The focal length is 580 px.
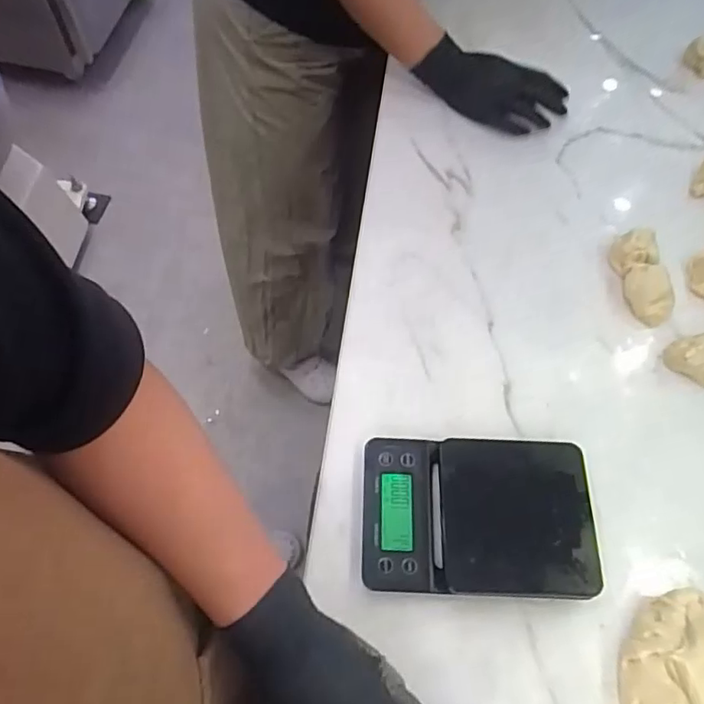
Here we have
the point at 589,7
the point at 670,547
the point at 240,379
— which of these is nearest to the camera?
the point at 670,547

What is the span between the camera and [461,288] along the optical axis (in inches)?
24.57

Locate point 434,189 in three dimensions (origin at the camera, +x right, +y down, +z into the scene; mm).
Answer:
(97, -192, 690)

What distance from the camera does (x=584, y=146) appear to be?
730mm

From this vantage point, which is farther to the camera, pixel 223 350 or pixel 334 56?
pixel 223 350

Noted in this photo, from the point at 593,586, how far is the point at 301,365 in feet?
3.656

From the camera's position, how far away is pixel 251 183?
41.86 inches

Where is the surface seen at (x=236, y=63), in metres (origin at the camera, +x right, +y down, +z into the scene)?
(-0.174, -0.435, 0.884)

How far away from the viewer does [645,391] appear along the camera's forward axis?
578mm

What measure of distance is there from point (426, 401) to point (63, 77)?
7.538 ft

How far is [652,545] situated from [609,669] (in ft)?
0.368

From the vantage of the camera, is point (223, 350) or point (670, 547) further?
point (223, 350)

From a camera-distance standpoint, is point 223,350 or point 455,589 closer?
point 455,589

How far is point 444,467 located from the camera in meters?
0.519

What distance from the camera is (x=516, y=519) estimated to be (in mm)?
486

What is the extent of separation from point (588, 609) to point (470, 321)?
0.284 m

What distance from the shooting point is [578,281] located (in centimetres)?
62.9

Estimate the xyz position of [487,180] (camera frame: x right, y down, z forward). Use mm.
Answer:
(161, -204, 694)

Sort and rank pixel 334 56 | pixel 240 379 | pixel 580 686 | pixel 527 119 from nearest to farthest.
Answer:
pixel 580 686 < pixel 527 119 < pixel 334 56 < pixel 240 379

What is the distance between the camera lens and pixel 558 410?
0.562m

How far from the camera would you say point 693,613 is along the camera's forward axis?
0.448 metres

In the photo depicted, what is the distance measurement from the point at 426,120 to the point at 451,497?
460 mm

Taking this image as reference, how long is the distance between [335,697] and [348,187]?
806mm
